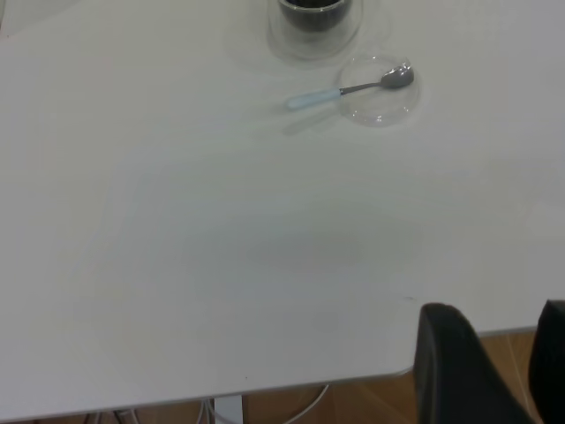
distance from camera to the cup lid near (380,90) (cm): 55.9
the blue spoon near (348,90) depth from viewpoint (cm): 56.3
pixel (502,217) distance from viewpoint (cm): 48.8
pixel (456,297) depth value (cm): 46.0
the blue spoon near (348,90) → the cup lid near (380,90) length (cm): 3.3
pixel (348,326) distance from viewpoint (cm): 45.7
